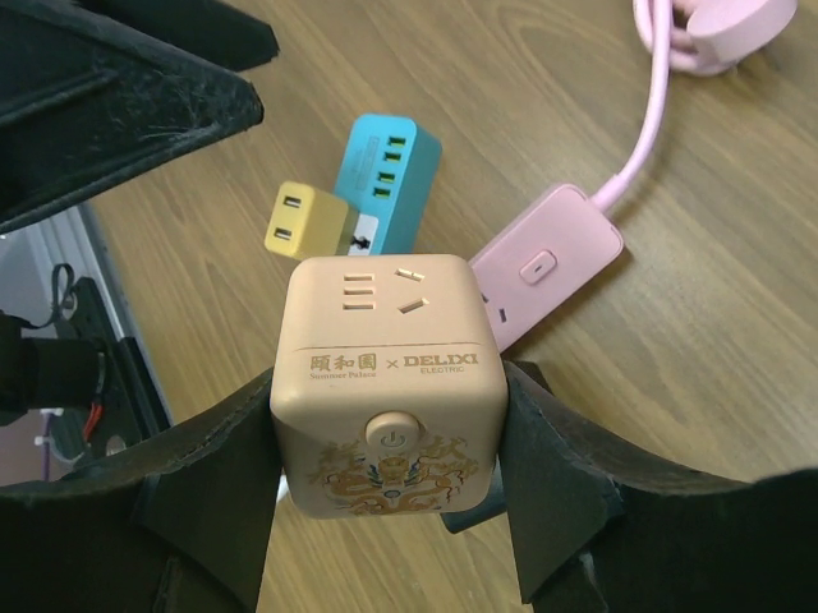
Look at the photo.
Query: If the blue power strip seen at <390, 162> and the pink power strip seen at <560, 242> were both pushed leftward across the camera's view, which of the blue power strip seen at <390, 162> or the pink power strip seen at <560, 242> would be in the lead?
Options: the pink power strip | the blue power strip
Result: the blue power strip
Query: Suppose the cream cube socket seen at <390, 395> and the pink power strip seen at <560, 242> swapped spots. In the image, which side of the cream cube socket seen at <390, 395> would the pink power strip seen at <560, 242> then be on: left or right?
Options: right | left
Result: left
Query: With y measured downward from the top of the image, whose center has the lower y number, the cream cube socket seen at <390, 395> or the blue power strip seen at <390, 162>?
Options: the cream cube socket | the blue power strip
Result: the blue power strip
